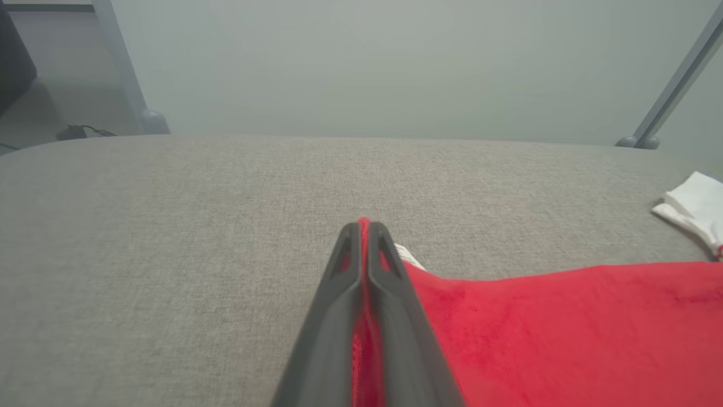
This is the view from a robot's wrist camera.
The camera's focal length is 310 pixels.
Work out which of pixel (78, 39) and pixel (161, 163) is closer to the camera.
pixel (161, 163)
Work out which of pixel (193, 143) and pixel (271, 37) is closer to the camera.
pixel (193, 143)
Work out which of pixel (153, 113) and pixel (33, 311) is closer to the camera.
pixel (33, 311)
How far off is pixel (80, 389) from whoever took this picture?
4.6 inches
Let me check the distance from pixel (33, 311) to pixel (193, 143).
6.2 inches
